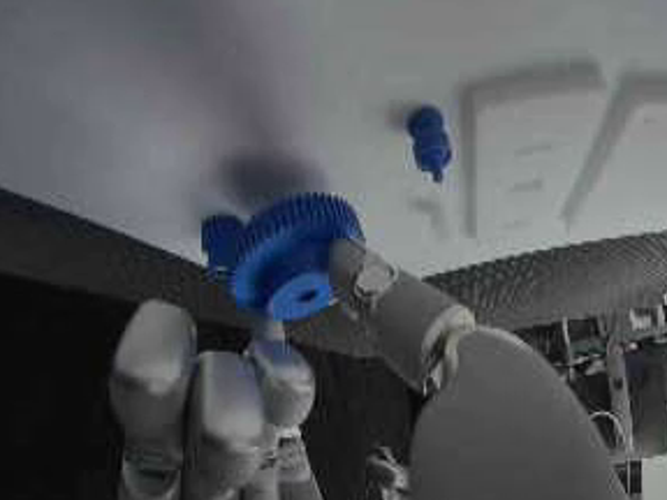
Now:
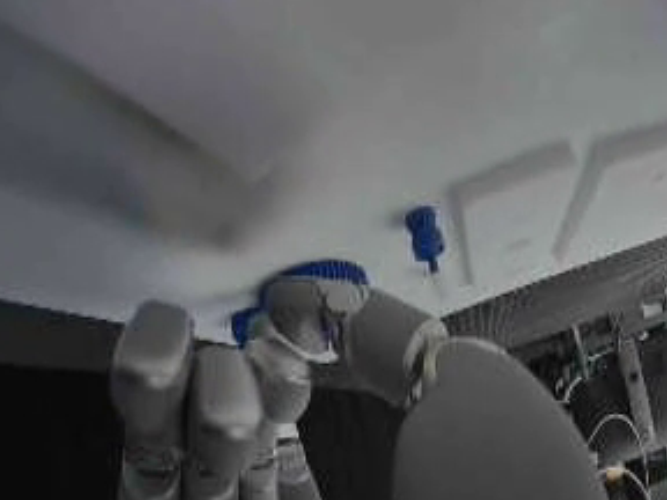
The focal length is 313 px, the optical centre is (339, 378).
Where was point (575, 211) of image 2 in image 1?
[593, 161]
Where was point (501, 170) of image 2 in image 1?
[521, 79]
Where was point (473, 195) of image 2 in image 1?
[489, 101]
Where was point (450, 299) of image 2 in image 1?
[448, 250]
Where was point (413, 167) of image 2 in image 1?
[423, 48]
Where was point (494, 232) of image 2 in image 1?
[506, 161]
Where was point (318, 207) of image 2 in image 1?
[310, 81]
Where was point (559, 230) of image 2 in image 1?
[573, 182]
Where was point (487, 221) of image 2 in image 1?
[500, 142]
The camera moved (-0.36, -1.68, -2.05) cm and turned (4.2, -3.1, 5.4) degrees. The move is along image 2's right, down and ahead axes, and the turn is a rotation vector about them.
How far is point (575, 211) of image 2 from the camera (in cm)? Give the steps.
Match in image 1: (593, 161)
Lens distortion: too large to triangulate
Depth ≈ 12.5 cm
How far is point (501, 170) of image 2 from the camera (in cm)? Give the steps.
Match in image 1: (521, 79)
Lens distortion: too large to triangulate
Depth ≈ 9.9 cm
